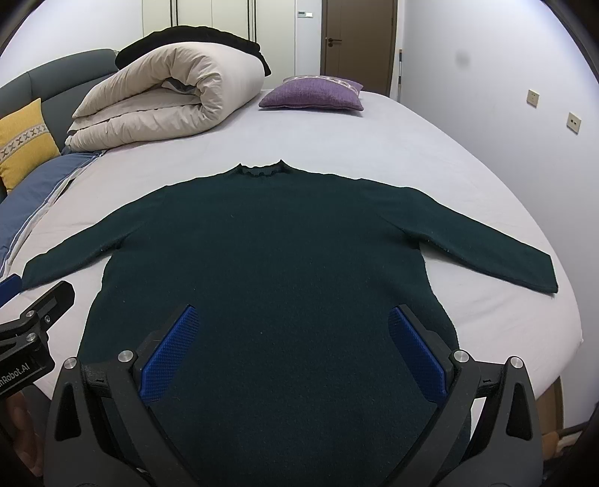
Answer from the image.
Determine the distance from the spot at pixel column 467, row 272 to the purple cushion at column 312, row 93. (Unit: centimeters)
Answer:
83.8 centimeters
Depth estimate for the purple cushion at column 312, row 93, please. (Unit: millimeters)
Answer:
787 millimeters
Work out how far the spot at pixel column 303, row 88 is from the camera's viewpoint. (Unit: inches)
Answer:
31.2 inches
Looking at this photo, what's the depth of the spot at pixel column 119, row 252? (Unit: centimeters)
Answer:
30.9 centimeters
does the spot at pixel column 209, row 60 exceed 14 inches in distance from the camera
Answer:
yes
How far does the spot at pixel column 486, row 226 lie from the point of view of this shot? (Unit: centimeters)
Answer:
36.4 centimeters
